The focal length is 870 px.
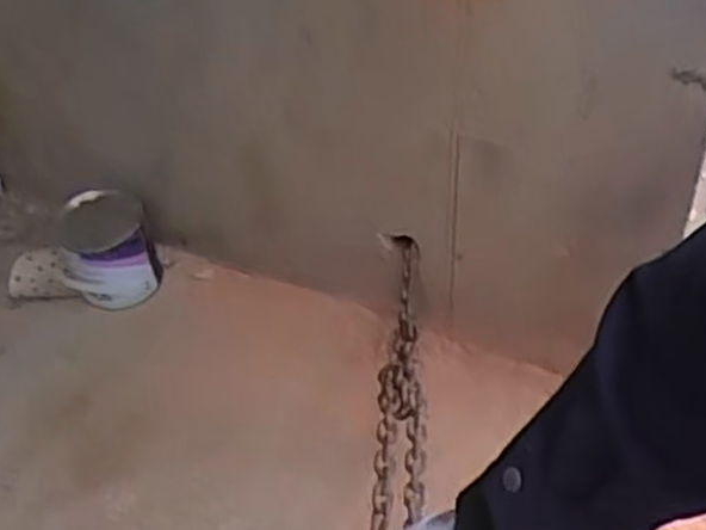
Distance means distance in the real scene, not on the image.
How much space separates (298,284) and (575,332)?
485 millimetres

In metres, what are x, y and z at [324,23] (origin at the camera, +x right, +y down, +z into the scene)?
(-0.035, -0.299, 1.079)

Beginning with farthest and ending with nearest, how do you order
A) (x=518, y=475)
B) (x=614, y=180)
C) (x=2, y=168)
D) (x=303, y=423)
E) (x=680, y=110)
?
(x=2, y=168) > (x=303, y=423) > (x=614, y=180) > (x=680, y=110) > (x=518, y=475)

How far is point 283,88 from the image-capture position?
49.07 inches

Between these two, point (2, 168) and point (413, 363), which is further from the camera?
point (2, 168)

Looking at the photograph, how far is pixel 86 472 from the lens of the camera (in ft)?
4.339

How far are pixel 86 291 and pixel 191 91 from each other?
0.428 meters

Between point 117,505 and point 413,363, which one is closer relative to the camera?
point 413,363

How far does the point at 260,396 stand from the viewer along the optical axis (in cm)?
140.2

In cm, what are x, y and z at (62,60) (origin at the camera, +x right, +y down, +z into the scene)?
(-44.1, -31.1, 132.4)

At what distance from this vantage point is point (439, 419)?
134.5 cm

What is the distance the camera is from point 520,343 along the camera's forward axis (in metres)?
1.366

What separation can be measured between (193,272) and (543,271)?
66.7 centimetres

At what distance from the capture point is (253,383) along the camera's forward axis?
1.417 m

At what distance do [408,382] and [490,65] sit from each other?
0.420 meters

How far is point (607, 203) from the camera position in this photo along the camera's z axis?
3.659 feet

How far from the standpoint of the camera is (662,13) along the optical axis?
91.6 cm

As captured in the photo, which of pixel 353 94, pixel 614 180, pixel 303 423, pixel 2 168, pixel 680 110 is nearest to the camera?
pixel 680 110

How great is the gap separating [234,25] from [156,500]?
68.0 centimetres

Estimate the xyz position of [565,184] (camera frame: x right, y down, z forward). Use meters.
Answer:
(0.270, -0.102, 1.103)

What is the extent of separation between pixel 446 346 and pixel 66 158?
0.756 m

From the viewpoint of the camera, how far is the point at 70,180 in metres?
1.623

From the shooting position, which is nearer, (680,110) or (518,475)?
(518,475)
